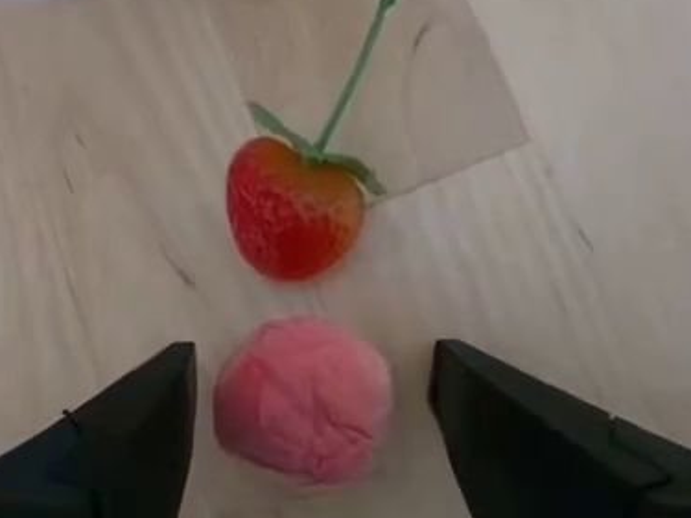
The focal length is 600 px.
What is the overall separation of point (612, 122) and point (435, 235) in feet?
0.120

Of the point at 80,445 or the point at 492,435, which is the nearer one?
the point at 80,445

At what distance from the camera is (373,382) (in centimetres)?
9.5

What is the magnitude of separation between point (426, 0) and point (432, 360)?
0.221ft

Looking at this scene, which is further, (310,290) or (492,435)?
(310,290)

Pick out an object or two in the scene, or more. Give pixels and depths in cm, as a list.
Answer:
- small pink fruit [303, 400]: 9.1 cm
- red stemmed fruit [293, 207]: 9.8 cm

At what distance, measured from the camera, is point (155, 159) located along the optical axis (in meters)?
0.114

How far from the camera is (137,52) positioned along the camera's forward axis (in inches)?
4.58

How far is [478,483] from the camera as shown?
3.62 inches

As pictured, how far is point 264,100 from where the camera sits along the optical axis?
11.5 centimetres

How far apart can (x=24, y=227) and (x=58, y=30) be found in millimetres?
42

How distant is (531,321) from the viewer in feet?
0.362

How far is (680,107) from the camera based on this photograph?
0.373 feet

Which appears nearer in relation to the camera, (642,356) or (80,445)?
(80,445)

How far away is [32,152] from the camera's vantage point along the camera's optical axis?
11.5 cm

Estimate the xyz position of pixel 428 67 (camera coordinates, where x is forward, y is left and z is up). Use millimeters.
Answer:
(115, -15, 36)

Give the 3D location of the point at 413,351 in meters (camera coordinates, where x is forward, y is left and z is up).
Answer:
(0.110, -0.012, -0.017)
